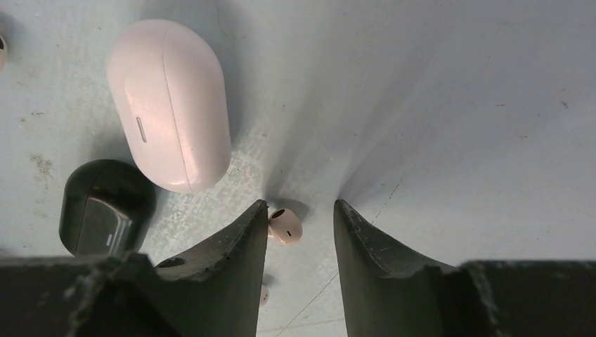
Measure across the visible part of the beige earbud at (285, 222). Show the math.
True span: about 1.8 cm
Endpoints: (285, 208), (285, 244)
Span in pixels = 244 - 208 = 36 px
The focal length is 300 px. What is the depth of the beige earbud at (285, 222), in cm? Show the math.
Distance from the camera = focal length * true span / span in pixels = 300 * 1.8 / 36 = 15.0 cm
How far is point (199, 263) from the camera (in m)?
0.074
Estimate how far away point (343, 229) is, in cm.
10.9
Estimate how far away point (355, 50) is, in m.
0.109
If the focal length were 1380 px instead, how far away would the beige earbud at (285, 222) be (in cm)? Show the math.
Distance from the camera = focal length * true span / span in pixels = 1380 * 1.8 / 36 = 69.0 cm
